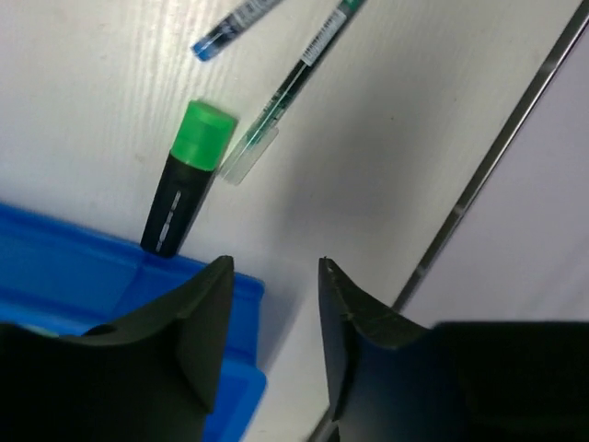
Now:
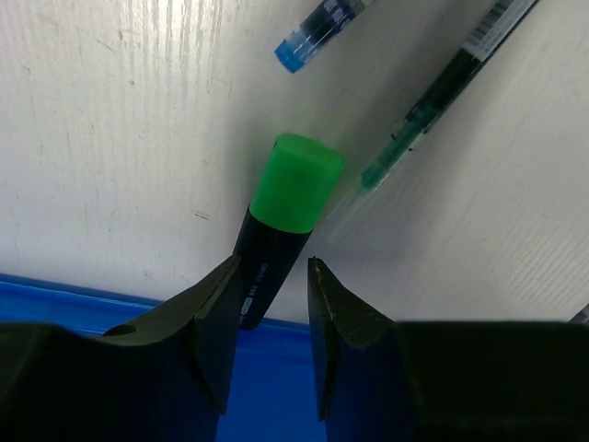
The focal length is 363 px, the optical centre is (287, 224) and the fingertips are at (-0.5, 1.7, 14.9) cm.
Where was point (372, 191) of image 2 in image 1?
[253, 146]
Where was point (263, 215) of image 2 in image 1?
[180, 155]
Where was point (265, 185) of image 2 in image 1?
[182, 133]
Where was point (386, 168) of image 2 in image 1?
[261, 130]
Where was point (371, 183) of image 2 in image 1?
[252, 141]
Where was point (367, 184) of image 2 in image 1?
[250, 141]
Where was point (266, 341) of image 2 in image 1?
[179, 269]
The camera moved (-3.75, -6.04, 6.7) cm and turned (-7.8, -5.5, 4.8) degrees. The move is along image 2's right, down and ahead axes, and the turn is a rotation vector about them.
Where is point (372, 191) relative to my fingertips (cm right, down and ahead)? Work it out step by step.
Same point in image 1: (253, 146)
Lens distortion: small
Without the rotation = (253, 146) rotated by (7.8, 5.5, -4.8) degrees = (279, 95)
Parallax in y = 95 - 191 = -96 px
Pixels from centre = 95 - 224 = -129 px
Depth = (focal length * move down - pixels from centre * move ahead) / parallax = (363 * (-6.04) - (-129) * 6.7) / (-96) = (-2192.52 - (-864.3)) / (-96) = -1328.22 / (-96) = 13.8 cm
Right of the camera = (x - centre x) * depth / focal length = (372 - 287) * 13.8 / 363 = 3.2 cm
Down from the camera = (y - centre y) * depth / focal length = (191 - 224) * 13.8 / 363 = -1.3 cm
Offset = (right, down, depth) - fingertips = (3.2, -1.3, 13.8) - (-0.5, 1.7, 14.9) = (3.7, -3.0, -1.1) cm
Would closing now pinch that exact spot? no
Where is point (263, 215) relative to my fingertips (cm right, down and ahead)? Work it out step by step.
Same point in image 1: (180, 155)
Lens distortion: small
Without the rotation = (180, 155) rotated by (7.8, 5.5, -4.8) degrees = (207, 113)
Parallax in y = 113 - 215 = -102 px
Pixels from centre = 113 - 224 = -111 px
Depth = (focal length * move down - pixels from centre * move ahead) / parallax = (363 * (-6.04) - (-111) * 6.7) / (-102) = (-2192.52 - (-743.7)) / (-102) = -1448.82 / (-102) = 14.2 cm
Right of the camera = (x - centre x) * depth / focal length = (263 - 287) * 14.2 / 363 = -0.9 cm
Down from the camera = (y - centre y) * depth / focal length = (215 - 224) * 14.2 / 363 = -0.4 cm
Offset = (right, down, depth) - fingertips = (-0.9, -0.4, 14.2) - (-0.5, 1.7, 14.9) = (-0.4, -2.1, -0.7) cm
Would closing now pinch that exact spot? no
